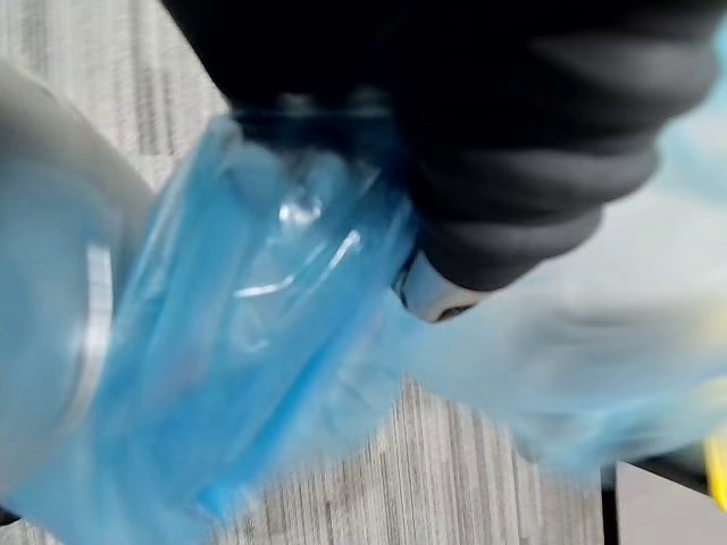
| depth to the blue bag at (261,341) | 106mm |
| range to the spot at pixel (78,33) | 442mm |
| viewer distance to the spot at pixel (561,36) | 40mm |
| point-to-point distance the spot at pixel (587,174)–the blue bag at (261,341) | 93mm |
| the spot at pixel (105,23) ↔ the spot at pixel (609,134) distance | 657mm |
